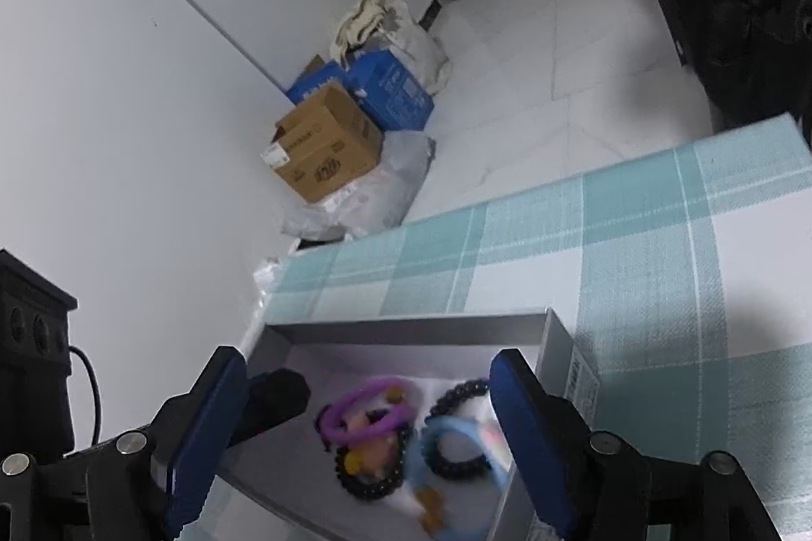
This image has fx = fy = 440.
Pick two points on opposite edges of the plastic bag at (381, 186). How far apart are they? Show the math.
Actual size: about 43.4 cm
Edge pixels: (314, 239), (433, 147)
Apparent size = sqrt((433 - 314)^2 + (239 - 147)^2) = 150 px
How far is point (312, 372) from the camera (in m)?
0.272
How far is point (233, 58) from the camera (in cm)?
124.4
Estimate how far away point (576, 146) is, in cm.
88.4
